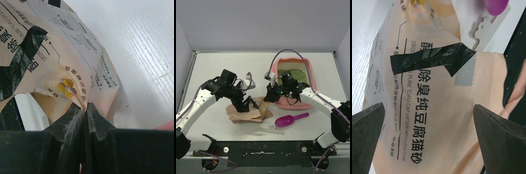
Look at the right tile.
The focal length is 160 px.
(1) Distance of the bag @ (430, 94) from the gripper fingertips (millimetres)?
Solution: Something like 12 millimeters.
